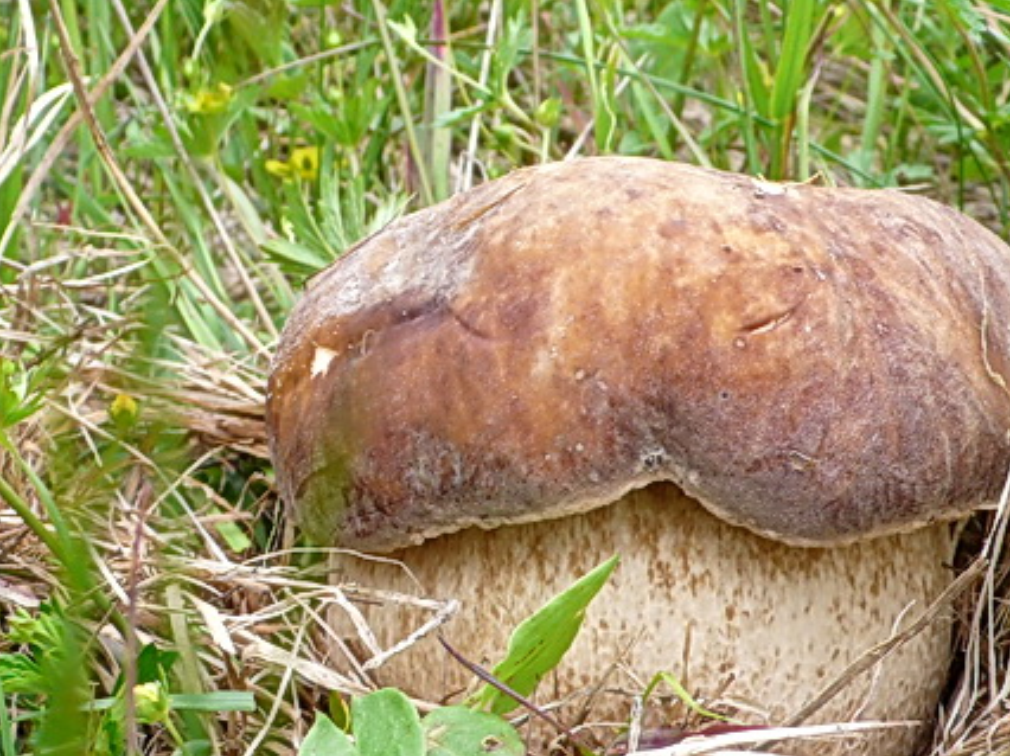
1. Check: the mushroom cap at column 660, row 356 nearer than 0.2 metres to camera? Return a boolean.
False
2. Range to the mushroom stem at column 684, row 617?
Around 39 centimetres.
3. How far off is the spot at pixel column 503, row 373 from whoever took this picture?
Depth: 37 centimetres.
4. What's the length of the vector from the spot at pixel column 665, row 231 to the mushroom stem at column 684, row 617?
Somewhere around 6 centimetres.
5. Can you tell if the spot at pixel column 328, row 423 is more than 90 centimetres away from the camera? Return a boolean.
False
